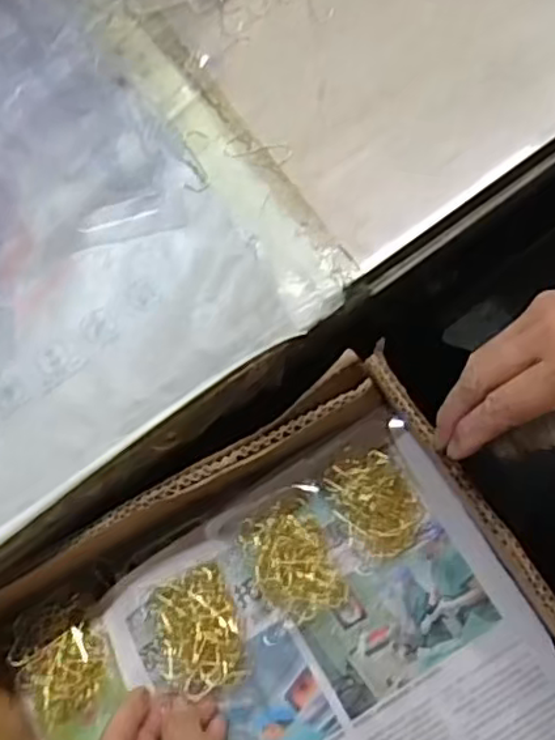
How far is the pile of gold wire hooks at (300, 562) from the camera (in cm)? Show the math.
Edges: (271, 507), (317, 616)
True size ≈ 7.1 cm
Size in the image = √((317 − 271)² + (616 − 507)²) = 118 px
Focal length ≈ 760 px
Depth = focal length × true size / size in the image = 760 × 7.1 / 118 = 45.7 cm
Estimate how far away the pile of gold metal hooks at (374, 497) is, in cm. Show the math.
Edges: (349, 457), (405, 551)
True size ≈ 6.7 cm
Size in the image = √((405 − 349)² + (551 − 457)²) = 109 px
Depth = focal length × true size / size in the image = 760 × 6.7 / 109 = 46.7 cm
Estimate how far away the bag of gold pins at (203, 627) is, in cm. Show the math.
Edges: (185, 571), (215, 691)
True size ≈ 7.4 cm
Size in the image = √((215 − 185)² + (691 − 571)²) = 124 px
Depth = focal length × true size / size in the image = 760 × 7.4 / 124 = 45.4 cm
